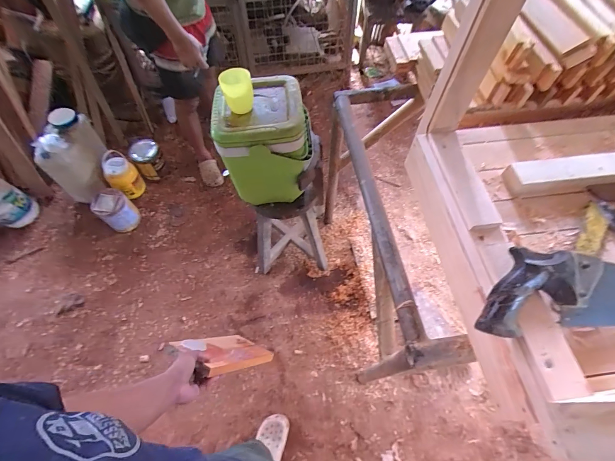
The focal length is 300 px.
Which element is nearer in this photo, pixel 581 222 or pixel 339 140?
pixel 581 222

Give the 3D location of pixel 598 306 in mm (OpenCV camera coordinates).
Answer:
(439, 116, 450)

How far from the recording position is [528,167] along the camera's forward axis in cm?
59.8

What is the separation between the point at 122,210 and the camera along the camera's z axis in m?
1.560

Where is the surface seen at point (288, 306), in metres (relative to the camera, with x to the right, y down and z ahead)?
(-0.092, 0.372, 1.448)

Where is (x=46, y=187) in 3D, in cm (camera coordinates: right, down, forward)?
(-151.8, -24.9, 173.8)

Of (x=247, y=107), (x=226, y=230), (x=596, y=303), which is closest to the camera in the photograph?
(x=596, y=303)

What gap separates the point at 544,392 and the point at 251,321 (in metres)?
1.184

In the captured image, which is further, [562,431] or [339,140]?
[339,140]

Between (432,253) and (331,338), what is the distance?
2.336ft

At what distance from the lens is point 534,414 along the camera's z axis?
0.415m

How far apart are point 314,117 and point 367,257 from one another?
1.217 metres

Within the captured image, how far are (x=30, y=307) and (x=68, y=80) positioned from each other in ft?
4.280

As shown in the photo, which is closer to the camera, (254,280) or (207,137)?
(254,280)

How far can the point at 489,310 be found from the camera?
0.425 m

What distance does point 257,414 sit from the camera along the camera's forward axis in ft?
4.130

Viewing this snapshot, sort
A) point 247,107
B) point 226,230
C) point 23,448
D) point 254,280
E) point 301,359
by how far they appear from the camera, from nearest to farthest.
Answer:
1. point 23,448
2. point 247,107
3. point 301,359
4. point 254,280
5. point 226,230

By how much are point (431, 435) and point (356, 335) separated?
46.8 cm

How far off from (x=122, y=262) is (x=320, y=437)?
51.34 inches

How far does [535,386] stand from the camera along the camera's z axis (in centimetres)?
40.7

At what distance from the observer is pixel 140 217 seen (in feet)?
5.652

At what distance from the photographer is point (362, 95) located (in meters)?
1.043

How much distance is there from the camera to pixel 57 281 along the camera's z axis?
1557 millimetres
